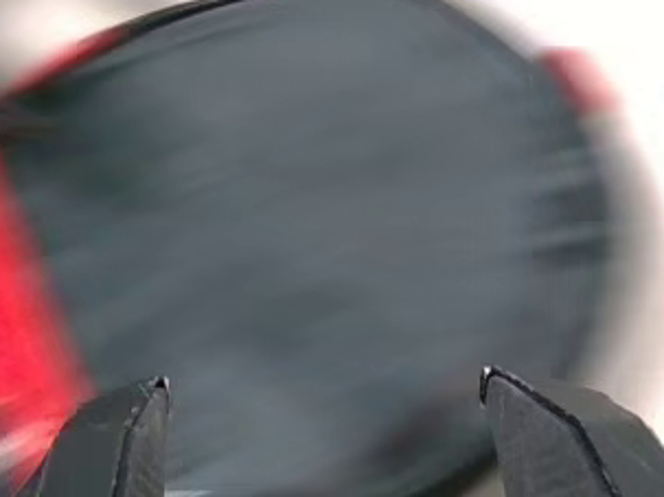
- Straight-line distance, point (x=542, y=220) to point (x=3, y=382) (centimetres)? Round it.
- They're about 14 centimeters apart.
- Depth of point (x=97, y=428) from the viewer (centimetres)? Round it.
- The camera is 8 centimeters from point (x=97, y=428).
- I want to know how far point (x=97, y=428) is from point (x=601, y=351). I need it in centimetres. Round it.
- 15 centimeters
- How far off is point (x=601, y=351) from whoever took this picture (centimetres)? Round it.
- I'd say 21 centimeters.
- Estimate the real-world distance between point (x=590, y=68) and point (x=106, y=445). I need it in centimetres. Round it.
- approx 23 centimeters
